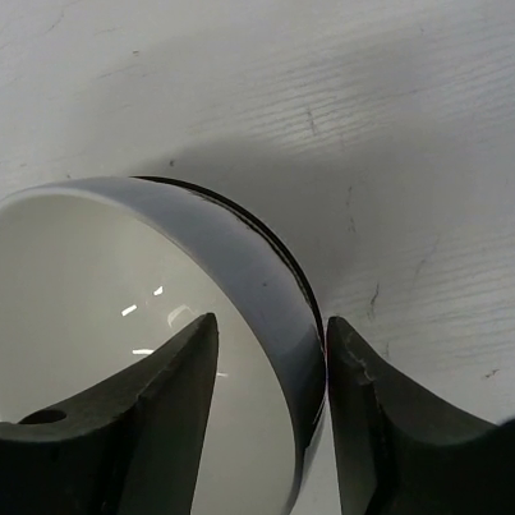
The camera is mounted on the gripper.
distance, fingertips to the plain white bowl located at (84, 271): 77 mm
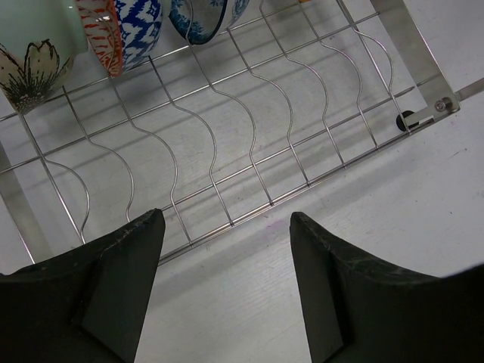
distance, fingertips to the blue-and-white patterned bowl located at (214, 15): 176 mm
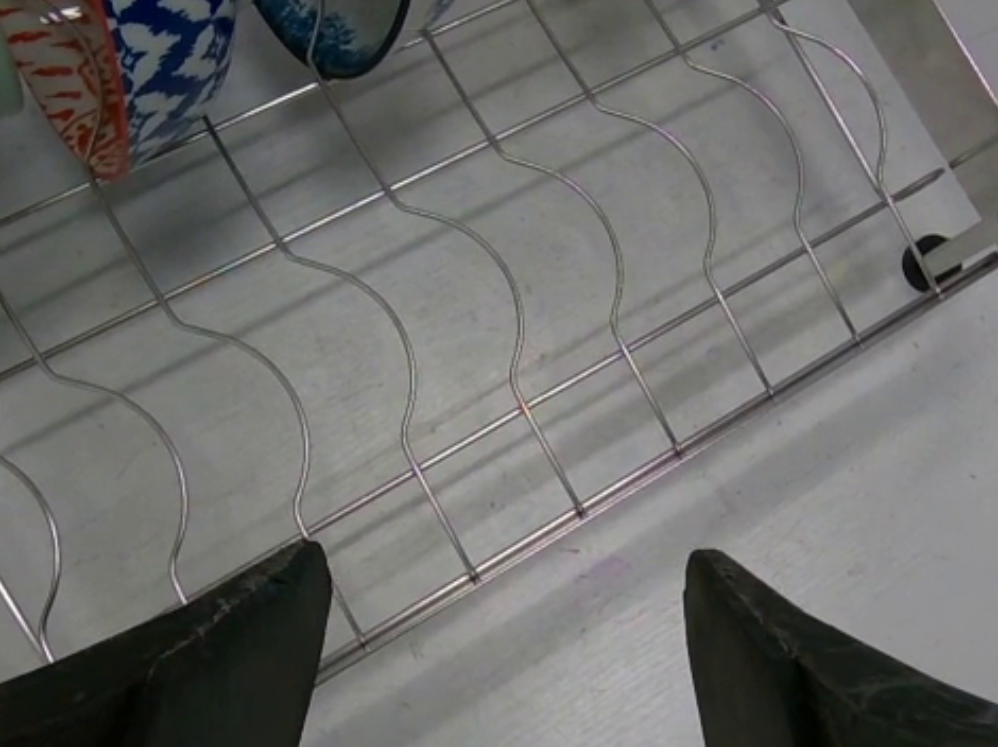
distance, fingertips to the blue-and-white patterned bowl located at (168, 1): 151 mm
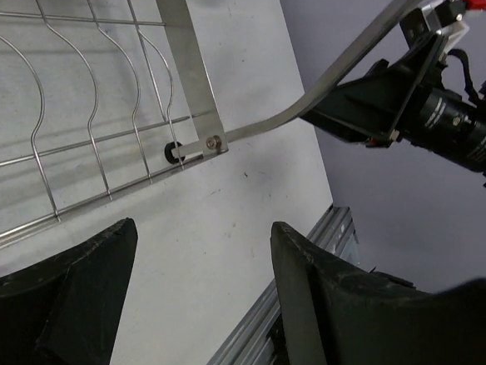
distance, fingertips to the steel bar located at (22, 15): 214 mm
